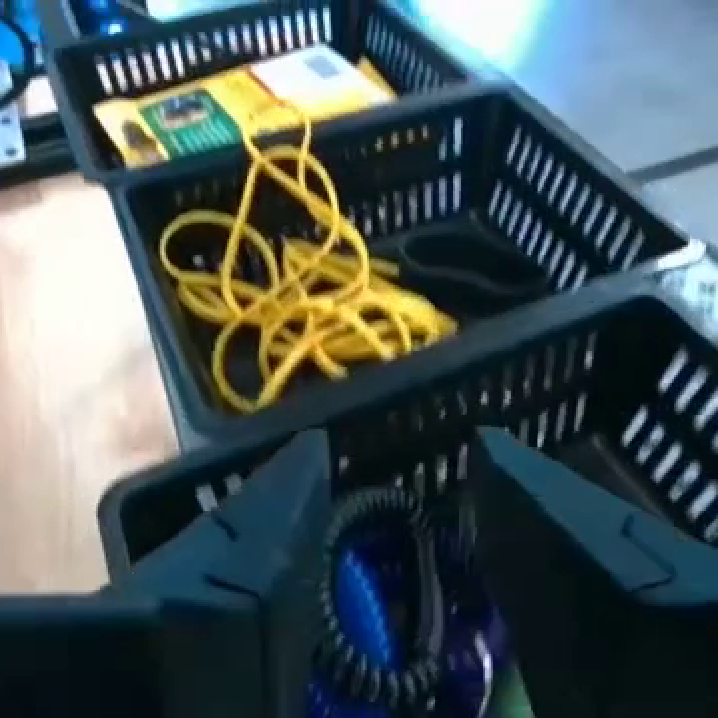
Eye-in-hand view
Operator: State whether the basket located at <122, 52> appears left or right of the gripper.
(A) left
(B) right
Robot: (A) left
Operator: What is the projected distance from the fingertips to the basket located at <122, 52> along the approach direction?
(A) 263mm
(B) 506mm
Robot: (A) 263mm
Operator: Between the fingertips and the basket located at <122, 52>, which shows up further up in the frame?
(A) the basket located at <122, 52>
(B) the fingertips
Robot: (A) the basket located at <122, 52>
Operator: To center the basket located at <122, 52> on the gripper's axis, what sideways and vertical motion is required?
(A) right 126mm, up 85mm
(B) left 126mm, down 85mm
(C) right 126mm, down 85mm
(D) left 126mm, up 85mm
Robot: (D) left 126mm, up 85mm
